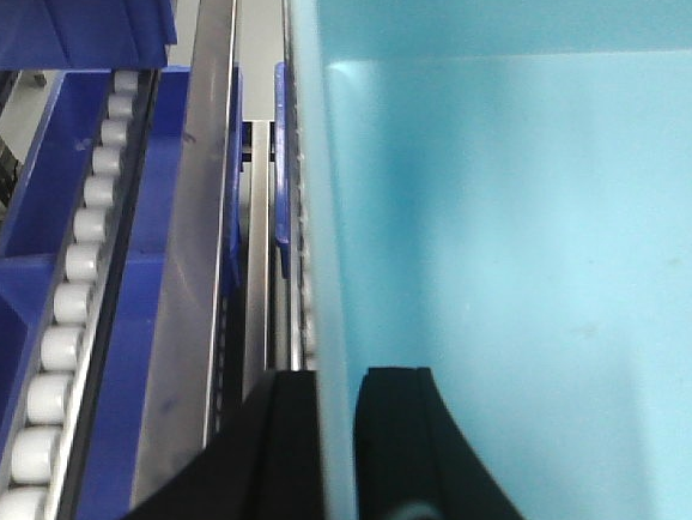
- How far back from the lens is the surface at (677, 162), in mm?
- 201 millimetres
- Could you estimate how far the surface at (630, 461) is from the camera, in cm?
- 18.6 centimetres
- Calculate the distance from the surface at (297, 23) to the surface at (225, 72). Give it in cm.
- 39.2 centimetres
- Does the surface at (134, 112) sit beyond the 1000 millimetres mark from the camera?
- no
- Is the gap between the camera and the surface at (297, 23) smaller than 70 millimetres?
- no
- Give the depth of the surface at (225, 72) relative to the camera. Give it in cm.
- 50.2 centimetres
